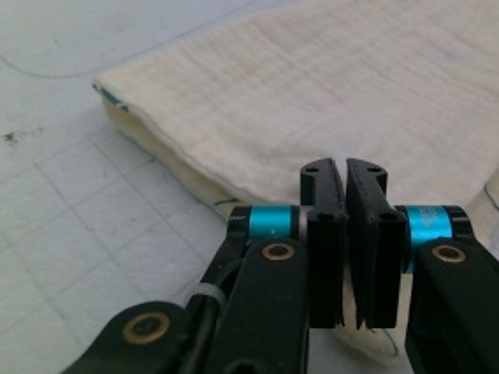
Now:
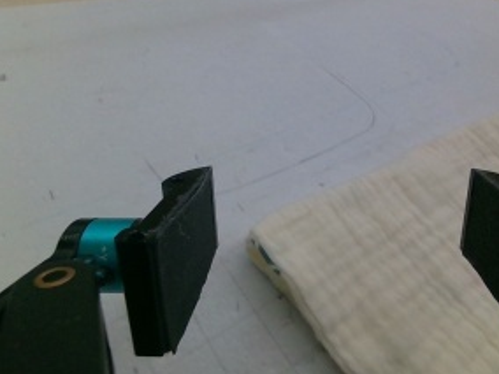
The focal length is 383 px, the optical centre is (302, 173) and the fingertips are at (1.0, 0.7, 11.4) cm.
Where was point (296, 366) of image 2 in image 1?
[168, 217]
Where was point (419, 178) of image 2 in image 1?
[280, 20]
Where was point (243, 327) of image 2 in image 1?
[110, 191]
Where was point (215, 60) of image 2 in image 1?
out of view
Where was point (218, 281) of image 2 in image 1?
[83, 154]
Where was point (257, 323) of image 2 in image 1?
[126, 186]
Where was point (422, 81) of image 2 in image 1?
out of view
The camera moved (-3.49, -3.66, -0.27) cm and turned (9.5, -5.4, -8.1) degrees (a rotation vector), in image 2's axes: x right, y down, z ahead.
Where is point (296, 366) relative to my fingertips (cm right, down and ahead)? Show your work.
Match in image 1: (168, 217)
Lens distortion: small
With the camera's turn undone = (168, 217) rotated by (-9.5, 5.4, 8.1) degrees = (195, 264)
Parallax in y = 264 − 366 = -102 px
Pixels from centre = 264 − 173 = 91 px
Depth = (focal length × move down − pixels from centre × move ahead) ÷ parallax = (383 × (-3.66) − 91 × (-0.27)) ÷ (-102) = (-1401.78 − (-24.57)) ÷ (-102) = -1377.21 ÷ (-102) = 13.5 cm
Right of the camera = (x − centre x) × depth ÷ focal length = (296 − 302) × 13.5 ÷ 383 = -0.2 cm
Down from the camera = (y − centre y) × depth ÷ focal length = (366 − 173) × 13.5 ÷ 383 = 6.8 cm
Offset = (right, down, depth) − fingertips = (-0.2, 6.8, 13.5) − (1.0, 0.7, 11.4) = (-1.2, 6.1, 2.1) cm
Is that point where the fingertips would close? no
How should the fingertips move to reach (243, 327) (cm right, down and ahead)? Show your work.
Match in image 1: (110, 191)
Lens distortion: small
With the camera's turn undone = (110, 191) rotated by (-9.5, 5.4, 8.1) degrees = (146, 229)
Parallax in y = 229 − 327 = -98 px
Pixels from centre = 229 − 173 = 56 px
Depth = (focal length × move down − pixels from centre × move ahead) ÷ parallax = (383 × (-3.66) − 56 × (-0.27)) ÷ (-98) = (-1401.78 − (-15.12)) ÷ (-98) = -1386.66 ÷ (-98) = 14.1 cm
Right of the camera = (x − centre x) × depth ÷ focal length = (243 − 302) × 14.1 ÷ 383 = -2.2 cm
Down from the camera = (y − centre y) × depth ÷ focal length = (327 − 173) × 14.1 ÷ 383 = 5.7 cm
Offset = (right, down, depth) − fingertips = (-2.2, 5.7, 14.1) − (1.0, 0.7, 11.4) = (-3.2, 5.0, 2.7) cm
Is that point where the fingertips would close? no
